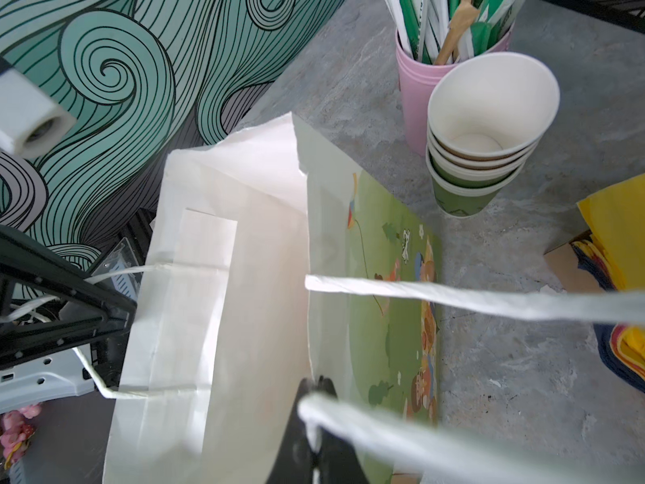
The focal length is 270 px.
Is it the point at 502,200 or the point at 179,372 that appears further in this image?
the point at 502,200

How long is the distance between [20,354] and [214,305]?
0.10 metres

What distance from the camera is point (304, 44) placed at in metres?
0.60

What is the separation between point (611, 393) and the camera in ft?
0.94

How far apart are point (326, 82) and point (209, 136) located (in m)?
0.28

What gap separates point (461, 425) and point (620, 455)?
134 mm

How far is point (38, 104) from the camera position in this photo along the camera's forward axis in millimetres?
122

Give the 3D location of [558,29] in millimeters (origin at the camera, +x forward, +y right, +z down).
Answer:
(400, 337, -284)

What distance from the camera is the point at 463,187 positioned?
27.6 cm

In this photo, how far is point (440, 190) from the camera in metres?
0.31

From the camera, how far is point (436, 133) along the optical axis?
0.23 m

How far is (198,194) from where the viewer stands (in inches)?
7.39

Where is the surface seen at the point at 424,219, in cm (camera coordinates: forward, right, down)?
(38.2, 14.0, -2.9)

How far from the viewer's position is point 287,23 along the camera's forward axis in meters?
0.55

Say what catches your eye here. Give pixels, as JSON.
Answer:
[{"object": "cord handle", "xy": [460, 295]}]

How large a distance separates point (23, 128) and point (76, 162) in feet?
1.50

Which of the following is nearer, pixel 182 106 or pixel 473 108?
pixel 473 108

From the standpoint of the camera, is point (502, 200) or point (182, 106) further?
point (182, 106)
